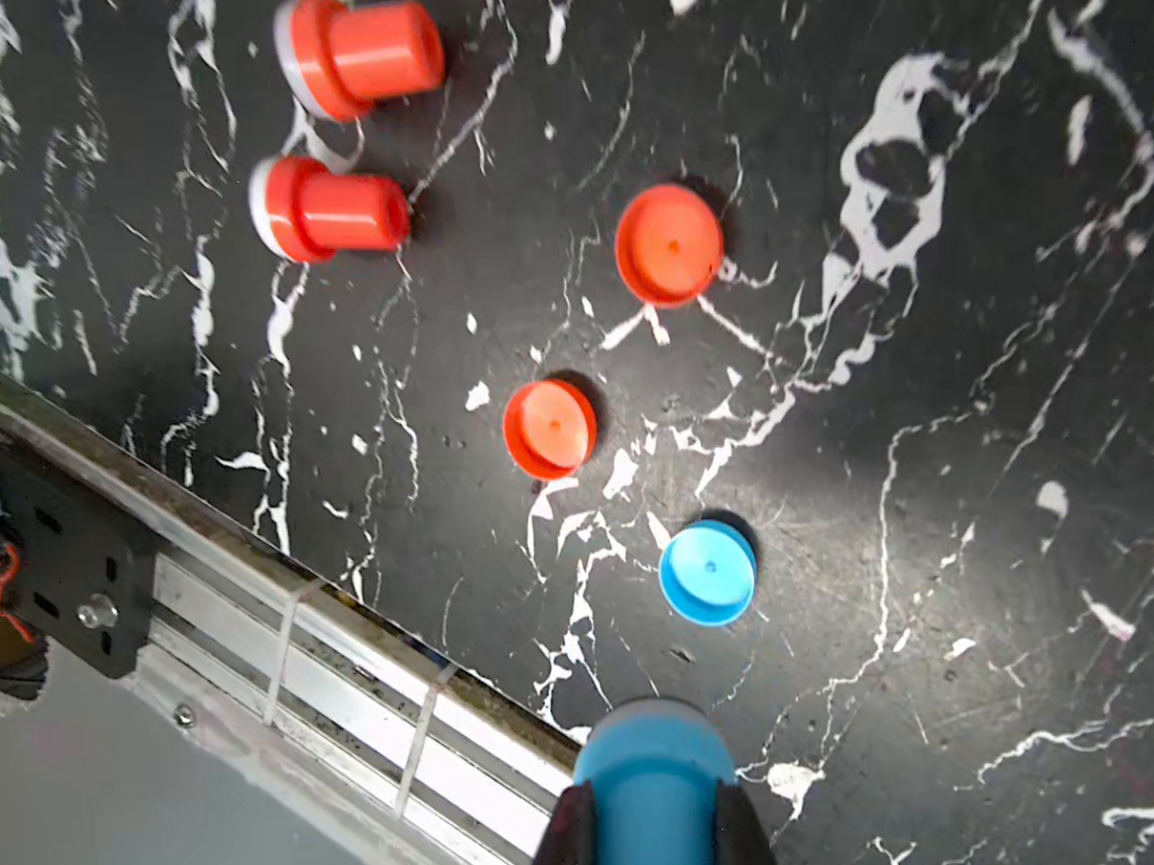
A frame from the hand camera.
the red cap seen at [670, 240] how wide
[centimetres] About 2.7 cm, judging by the image.
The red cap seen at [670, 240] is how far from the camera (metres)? It's about 0.160 m away.
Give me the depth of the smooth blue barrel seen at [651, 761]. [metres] Around 0.092 m.
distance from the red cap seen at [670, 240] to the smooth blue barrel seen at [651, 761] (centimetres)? I'd say 11.4 cm.
